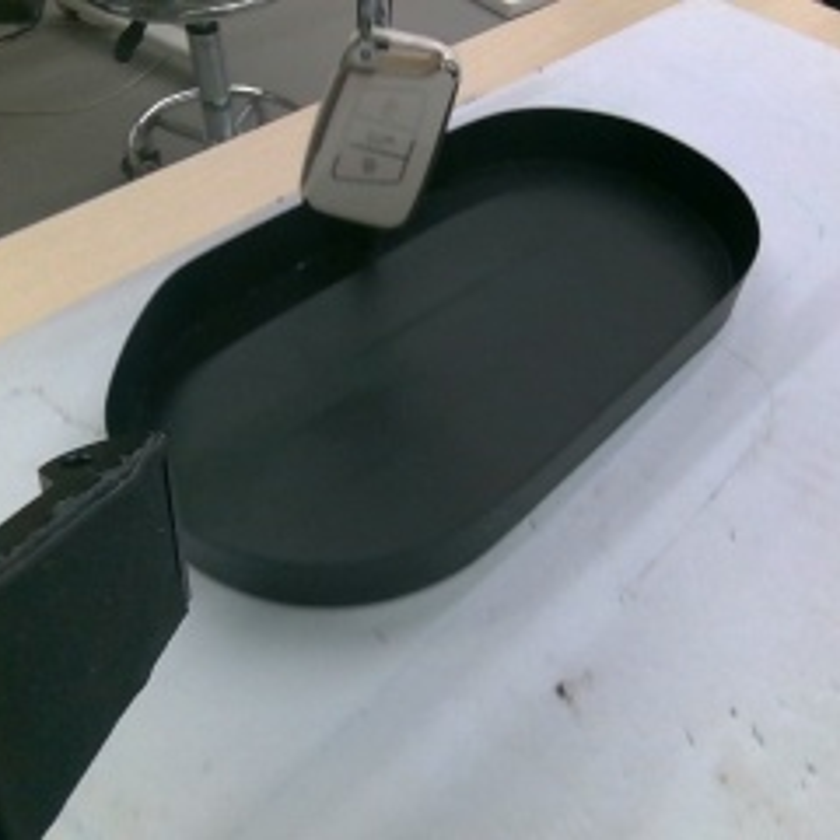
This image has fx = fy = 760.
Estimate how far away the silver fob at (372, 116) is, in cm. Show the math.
Actual size ≈ 3.8 cm
Edges: (328, 99), (439, 142)
Size in pixels = √((439 - 328)² + (142 - 99)²) = 119 px
Distance = focal length × actual size / size in pixels = 760 × 3.8 / 119 = 24.3 cm
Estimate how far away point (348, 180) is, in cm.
25.3
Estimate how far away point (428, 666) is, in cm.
22.8
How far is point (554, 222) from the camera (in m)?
0.376
